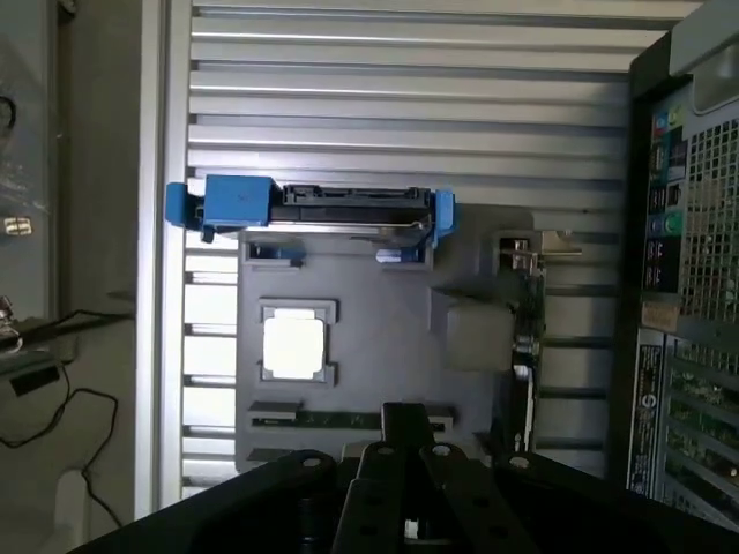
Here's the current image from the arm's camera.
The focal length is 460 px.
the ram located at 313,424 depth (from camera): 34 cm.
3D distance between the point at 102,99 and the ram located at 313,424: 123 cm.
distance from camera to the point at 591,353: 34 cm.
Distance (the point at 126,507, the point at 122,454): 15 cm.
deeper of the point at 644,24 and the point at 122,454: The point at 122,454.
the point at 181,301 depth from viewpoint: 35 cm.
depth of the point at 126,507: 122 cm.
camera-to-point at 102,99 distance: 119 cm.
